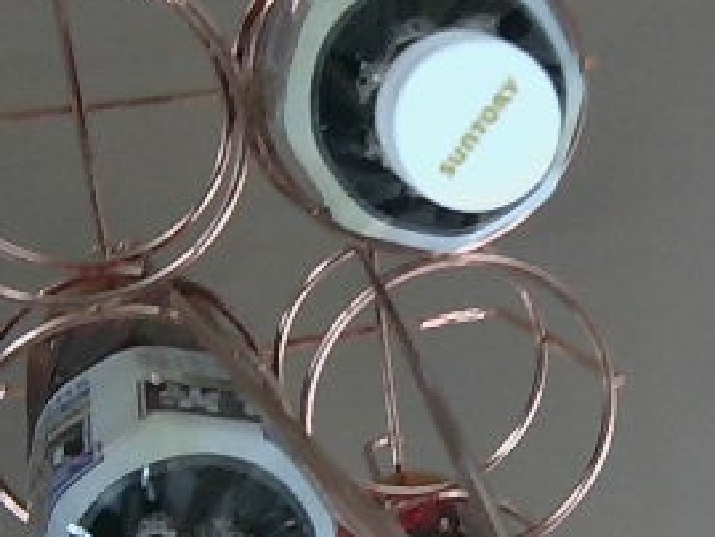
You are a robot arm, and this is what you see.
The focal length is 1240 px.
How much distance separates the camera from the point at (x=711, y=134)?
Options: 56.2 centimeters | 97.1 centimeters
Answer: 56.2 centimeters
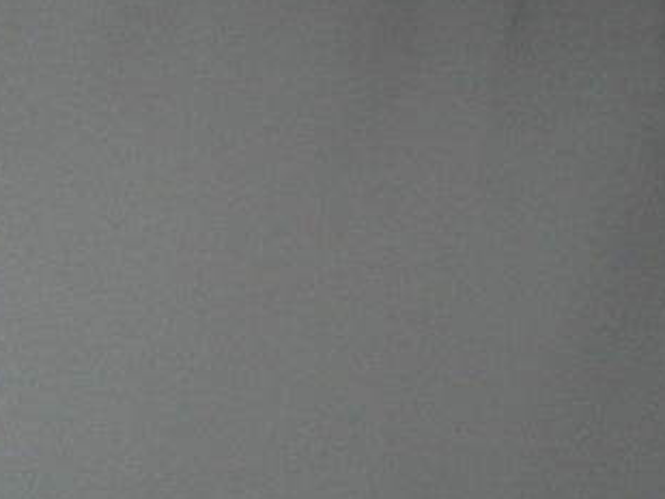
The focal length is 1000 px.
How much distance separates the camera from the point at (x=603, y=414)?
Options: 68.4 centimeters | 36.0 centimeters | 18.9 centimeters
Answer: 36.0 centimeters
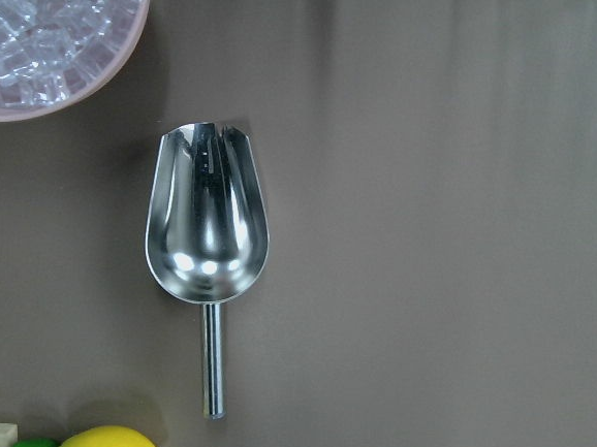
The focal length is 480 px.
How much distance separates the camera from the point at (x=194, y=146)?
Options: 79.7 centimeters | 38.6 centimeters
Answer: 38.6 centimeters
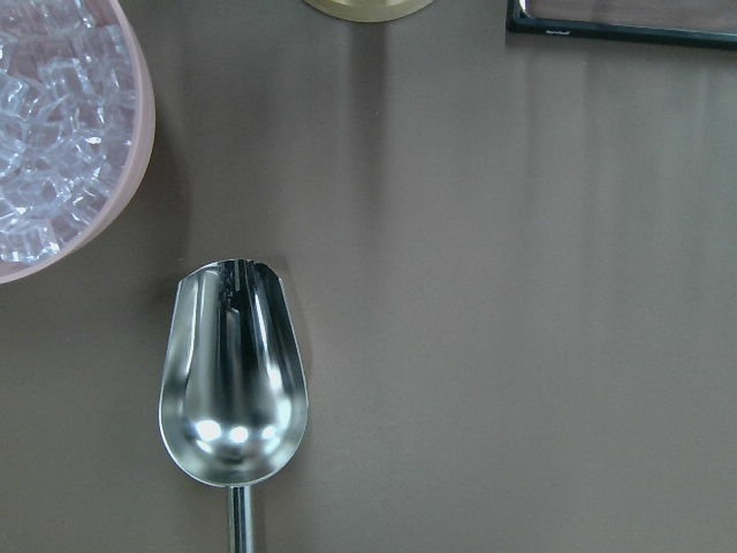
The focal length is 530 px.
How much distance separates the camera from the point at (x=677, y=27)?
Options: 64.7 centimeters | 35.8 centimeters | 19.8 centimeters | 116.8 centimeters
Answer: 35.8 centimeters
